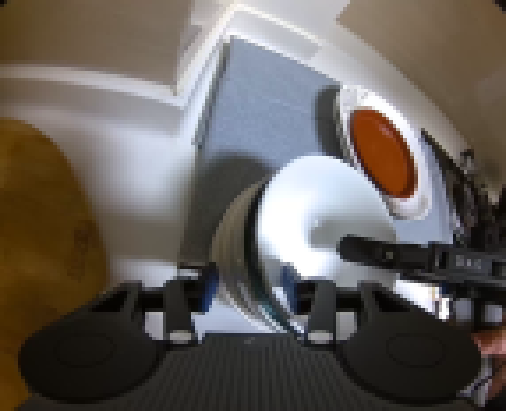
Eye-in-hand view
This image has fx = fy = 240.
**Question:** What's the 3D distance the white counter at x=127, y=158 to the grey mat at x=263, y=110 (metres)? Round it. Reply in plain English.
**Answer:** Straight-line distance, the white counter at x=127, y=158 to the grey mat at x=263, y=110: 0.16 m.

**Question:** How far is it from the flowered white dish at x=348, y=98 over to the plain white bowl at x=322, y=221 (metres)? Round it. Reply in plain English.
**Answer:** The estimated distance from the plain white bowl at x=322, y=221 to the flowered white dish at x=348, y=98 is 0.23 m.

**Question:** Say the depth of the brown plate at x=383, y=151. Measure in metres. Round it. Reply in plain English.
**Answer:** The z-distance from the camera to the brown plate at x=383, y=151 is 0.33 m.

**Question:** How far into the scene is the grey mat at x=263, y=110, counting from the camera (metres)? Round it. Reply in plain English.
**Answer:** Relative to the camera, the grey mat at x=263, y=110 sits at a depth of 0.26 m.

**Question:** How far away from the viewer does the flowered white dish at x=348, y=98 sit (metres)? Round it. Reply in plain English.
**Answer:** In camera coordinates, the flowered white dish at x=348, y=98 has a depth of 0.30 m.

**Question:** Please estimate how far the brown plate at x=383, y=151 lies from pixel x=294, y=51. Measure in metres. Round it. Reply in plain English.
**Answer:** The estimated distance from pixel x=294, y=51 to the brown plate at x=383, y=151 is 0.22 m.

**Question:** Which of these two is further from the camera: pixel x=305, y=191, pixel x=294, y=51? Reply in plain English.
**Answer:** When pixel x=305, y=191 and pixel x=294, y=51 are compared by camera distance, the farther is pixel x=294, y=51.

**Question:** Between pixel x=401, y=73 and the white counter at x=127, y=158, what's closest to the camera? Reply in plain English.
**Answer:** Of the two, pixel x=401, y=73 and the white counter at x=127, y=158, the one nearest the camera is the white counter at x=127, y=158.

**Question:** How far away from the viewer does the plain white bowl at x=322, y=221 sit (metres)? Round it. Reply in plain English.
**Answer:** Seen from the camera, the plain white bowl at x=322, y=221 lies at a depth of 0.18 m.

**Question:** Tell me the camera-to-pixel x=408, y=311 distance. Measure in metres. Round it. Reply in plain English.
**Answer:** The depth of pixel x=408, y=311 is 0.06 m.

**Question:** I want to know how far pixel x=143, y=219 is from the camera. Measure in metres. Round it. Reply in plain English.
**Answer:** The range from the camera to pixel x=143, y=219 is 0.19 m.

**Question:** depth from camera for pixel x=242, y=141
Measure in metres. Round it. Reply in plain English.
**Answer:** The distance from the camera to pixel x=242, y=141 is 0.24 m.

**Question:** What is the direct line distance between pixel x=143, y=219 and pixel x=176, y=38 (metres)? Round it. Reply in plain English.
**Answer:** The actual distance between pixel x=143, y=219 and pixel x=176, y=38 is close to 0.15 m.

